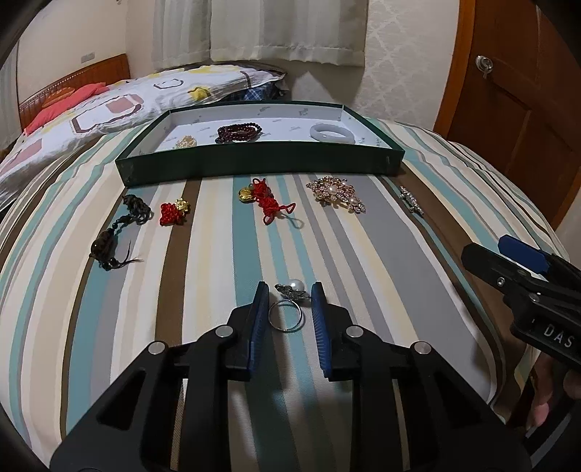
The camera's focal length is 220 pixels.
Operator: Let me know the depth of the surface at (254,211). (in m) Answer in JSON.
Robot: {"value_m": 0.182}
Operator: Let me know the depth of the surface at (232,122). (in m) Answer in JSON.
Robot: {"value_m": 0.342}
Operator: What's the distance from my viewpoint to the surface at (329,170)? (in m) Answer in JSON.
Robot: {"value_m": 0.234}
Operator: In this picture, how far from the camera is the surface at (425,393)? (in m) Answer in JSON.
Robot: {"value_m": 0.044}
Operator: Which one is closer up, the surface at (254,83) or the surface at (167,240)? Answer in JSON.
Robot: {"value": "surface at (167,240)"}
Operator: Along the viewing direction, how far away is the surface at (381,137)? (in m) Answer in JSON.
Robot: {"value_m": 0.273}
